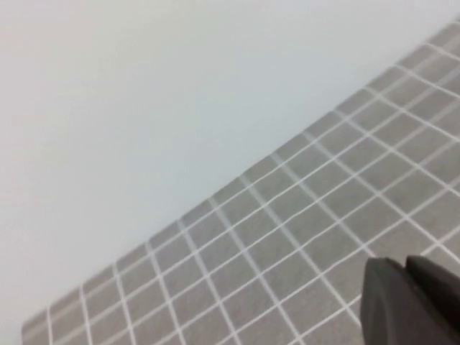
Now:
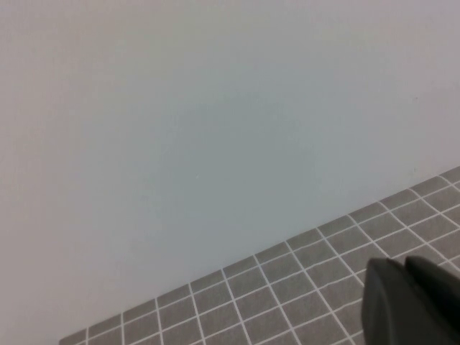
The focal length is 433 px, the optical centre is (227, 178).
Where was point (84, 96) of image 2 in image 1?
out of view
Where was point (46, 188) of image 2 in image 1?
out of view
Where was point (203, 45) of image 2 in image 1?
out of view
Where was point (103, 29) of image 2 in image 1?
out of view
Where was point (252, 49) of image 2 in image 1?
out of view
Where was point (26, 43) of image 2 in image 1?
out of view
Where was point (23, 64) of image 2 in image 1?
out of view
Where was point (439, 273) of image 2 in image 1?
on the gripper
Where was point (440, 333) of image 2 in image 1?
on the gripper
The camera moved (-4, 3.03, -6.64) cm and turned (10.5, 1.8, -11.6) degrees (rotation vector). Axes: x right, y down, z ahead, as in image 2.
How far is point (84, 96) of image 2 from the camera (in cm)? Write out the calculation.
In image 1: out of view, so can't triangulate
Estimated depth ≈ 37.6 cm
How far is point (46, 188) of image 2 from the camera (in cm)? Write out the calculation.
In image 1: out of view, so can't triangulate
Estimated depth ≈ 40.9 cm
